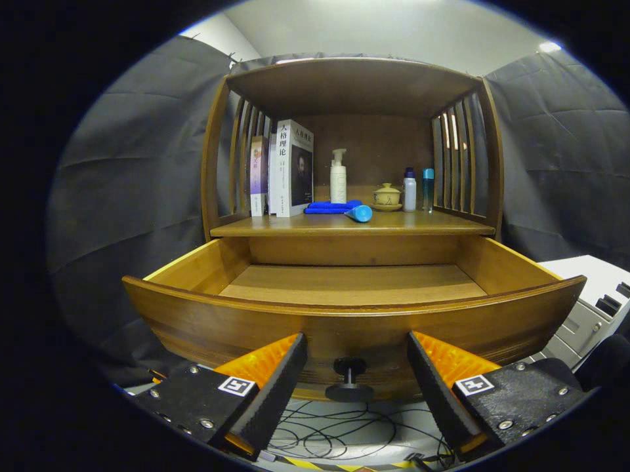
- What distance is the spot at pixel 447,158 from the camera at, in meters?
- 0.474 meters
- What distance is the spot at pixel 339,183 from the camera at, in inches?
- 21.6 inches
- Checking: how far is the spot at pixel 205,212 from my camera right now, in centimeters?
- 36.8 centimeters
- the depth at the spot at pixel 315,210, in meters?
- 0.531 meters
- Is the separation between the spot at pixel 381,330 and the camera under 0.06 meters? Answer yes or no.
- No
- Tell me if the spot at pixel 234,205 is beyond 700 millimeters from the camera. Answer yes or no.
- No
